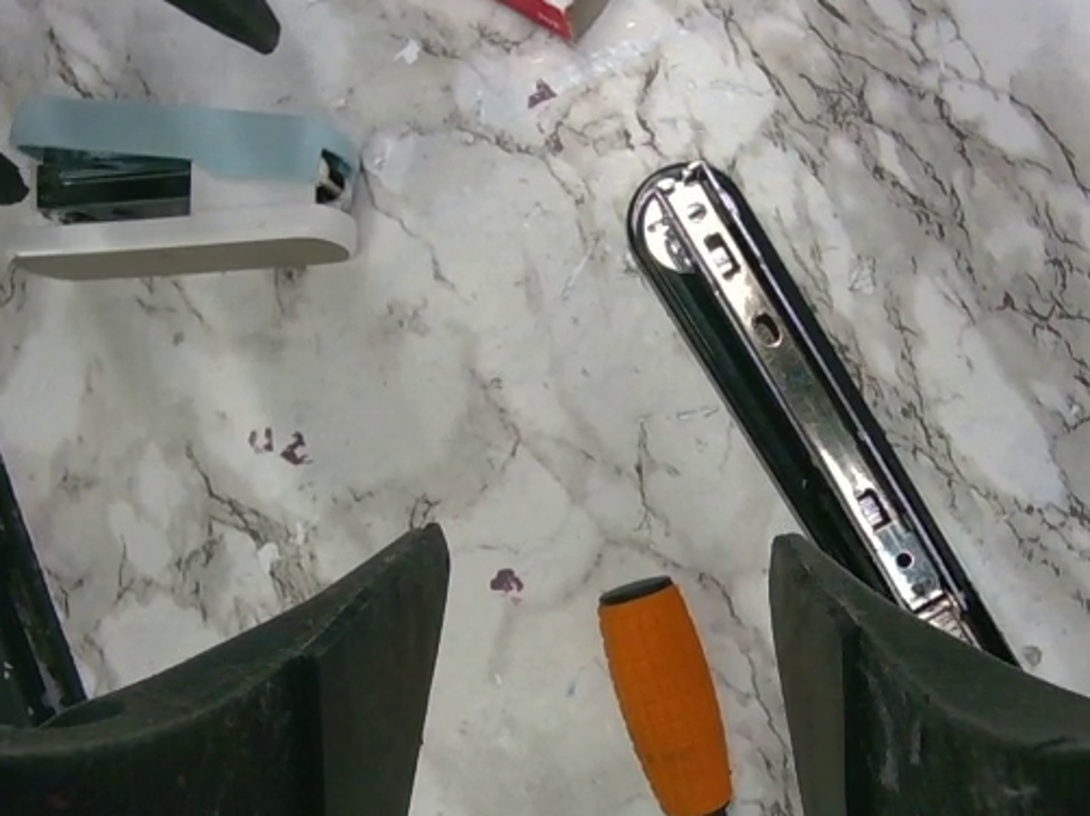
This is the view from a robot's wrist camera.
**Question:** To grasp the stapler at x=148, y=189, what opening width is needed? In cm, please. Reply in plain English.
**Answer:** The breadth of the stapler at x=148, y=189 is about 5.0 centimetres.

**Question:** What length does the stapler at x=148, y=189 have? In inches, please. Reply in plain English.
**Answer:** The estimate for the length of the stapler at x=148, y=189 is 3.7 inches.

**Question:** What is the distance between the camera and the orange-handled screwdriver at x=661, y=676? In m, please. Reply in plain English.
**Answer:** The distance between the lens and the orange-handled screwdriver at x=661, y=676 is 0.228 metres.

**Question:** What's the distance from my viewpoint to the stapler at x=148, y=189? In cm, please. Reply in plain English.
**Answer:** The z-distance from the camera to the stapler at x=148, y=189 is 25.2 centimetres.

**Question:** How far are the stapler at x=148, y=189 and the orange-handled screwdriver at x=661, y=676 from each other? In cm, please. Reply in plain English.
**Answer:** The distance separating the stapler at x=148, y=189 and the orange-handled screwdriver at x=661, y=676 is roughly 20.7 centimetres.

